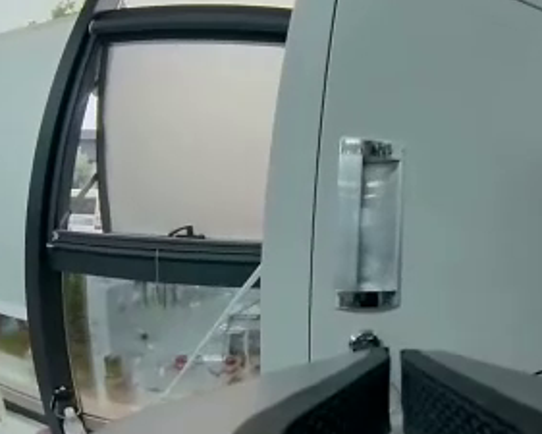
**Depth reading at the spot at pixel (380, 170) (centimeters)? Format: JSON**
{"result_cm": 17.5}

**The spot at pixel (392, 176) — depth (centimeters)? Format: JSON**
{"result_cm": 17.4}

**Work out which of the spot at pixel (483, 170) and the spot at pixel (450, 429) is closer to the camera. Format: JSON**
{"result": "spot at pixel (450, 429)"}

**How much distance separates the camera from the spot at pixel (514, 130) (centimeters)? Format: JSON**
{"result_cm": 16.2}

